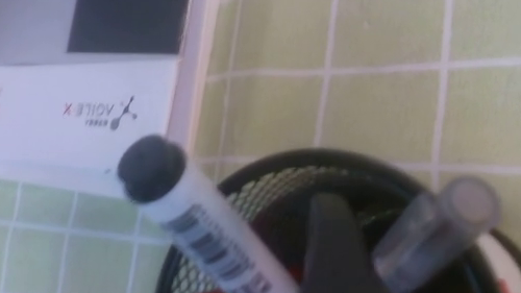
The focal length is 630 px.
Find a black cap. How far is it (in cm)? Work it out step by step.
Location: (151, 166)
Edge pixels: (126, 192), (174, 144)
Size in pixels = sqrt((174 - 126)**2 + (192 - 144)**2) = 68 px
Physical size ~ 1.5 cm
Distance from the camera = focal length * physical size / size in pixels = 630 * 1.5 / 68 = 13.9 cm
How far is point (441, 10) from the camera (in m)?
0.247
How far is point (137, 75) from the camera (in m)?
0.295
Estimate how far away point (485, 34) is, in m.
0.235
